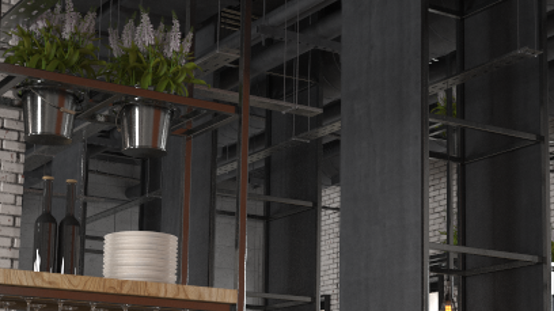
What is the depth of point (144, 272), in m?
5.48
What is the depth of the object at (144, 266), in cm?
550.6
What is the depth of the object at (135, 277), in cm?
549.7
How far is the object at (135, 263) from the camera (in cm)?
550.8
